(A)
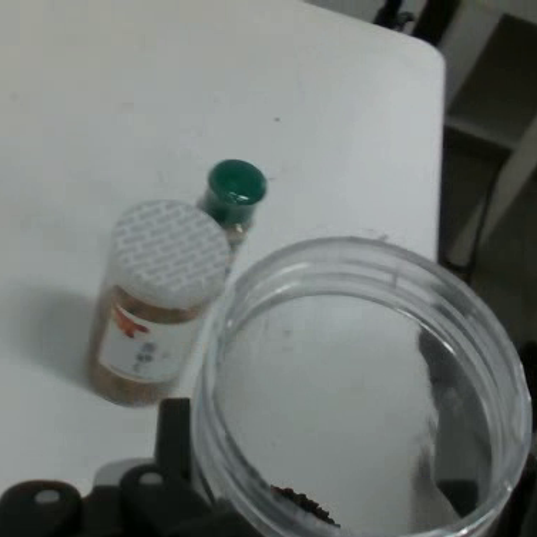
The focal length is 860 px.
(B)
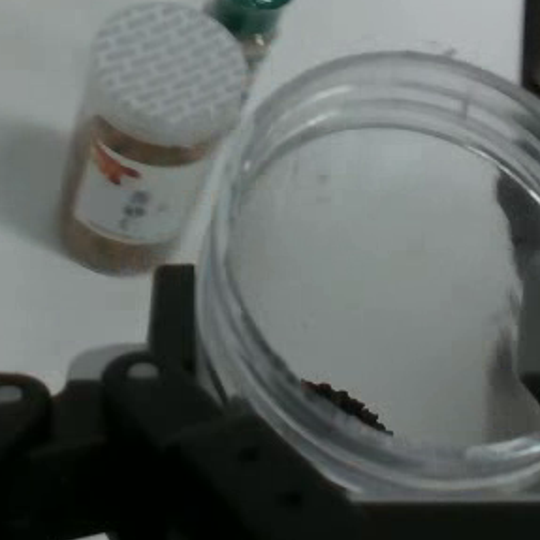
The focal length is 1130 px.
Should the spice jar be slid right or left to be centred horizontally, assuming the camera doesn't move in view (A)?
right
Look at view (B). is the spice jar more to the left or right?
left
